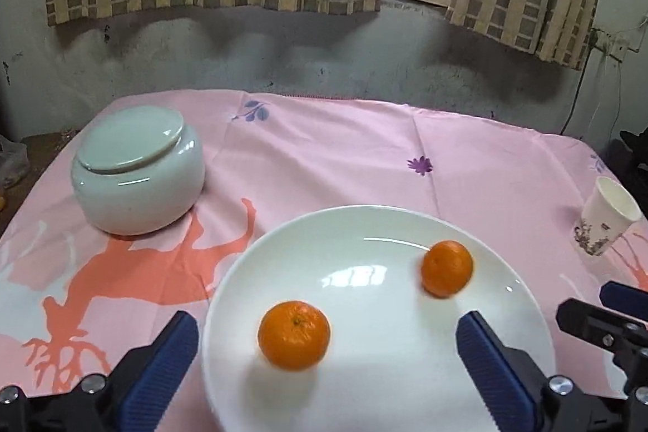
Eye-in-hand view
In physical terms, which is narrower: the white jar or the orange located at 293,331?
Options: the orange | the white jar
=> the orange
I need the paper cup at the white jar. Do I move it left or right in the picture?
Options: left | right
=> left
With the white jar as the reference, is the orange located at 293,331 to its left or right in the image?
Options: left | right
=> right
